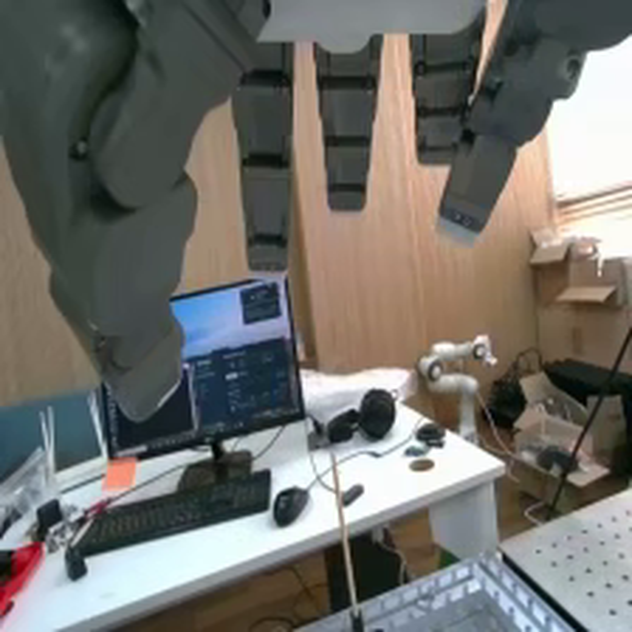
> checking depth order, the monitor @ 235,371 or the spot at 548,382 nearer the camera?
The monitor @ 235,371
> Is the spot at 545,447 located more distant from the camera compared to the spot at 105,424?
Yes
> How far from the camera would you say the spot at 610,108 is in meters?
2.83 metres
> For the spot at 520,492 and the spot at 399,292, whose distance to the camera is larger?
The spot at 399,292
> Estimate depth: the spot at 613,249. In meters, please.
2.89 metres
